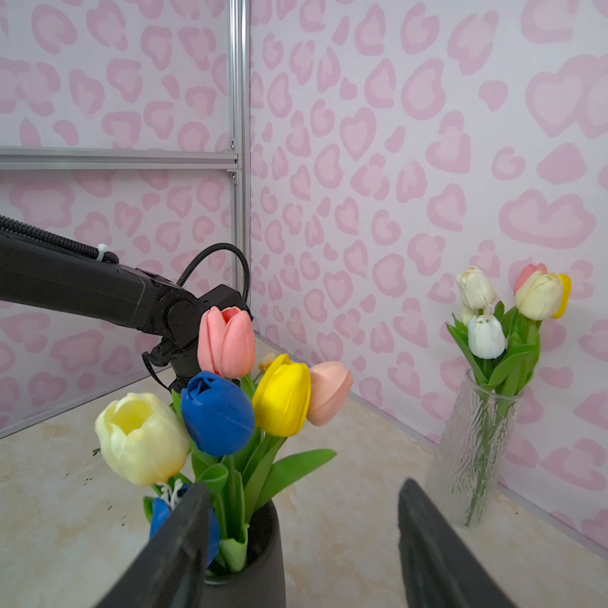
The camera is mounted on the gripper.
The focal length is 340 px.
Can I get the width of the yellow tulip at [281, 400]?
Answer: 3.2 centimeters.
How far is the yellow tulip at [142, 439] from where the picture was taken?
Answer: 13.8 centimeters.
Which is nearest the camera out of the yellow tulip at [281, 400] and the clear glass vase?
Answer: The yellow tulip.
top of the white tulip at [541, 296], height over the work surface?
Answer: 33.6 centimeters.
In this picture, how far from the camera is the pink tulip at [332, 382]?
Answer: 23.1 centimeters.
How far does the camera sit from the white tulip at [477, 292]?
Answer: 35.8 centimeters.
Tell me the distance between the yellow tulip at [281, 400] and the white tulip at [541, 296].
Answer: 27.4 centimeters.
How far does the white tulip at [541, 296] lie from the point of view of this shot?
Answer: 32.1 centimeters.
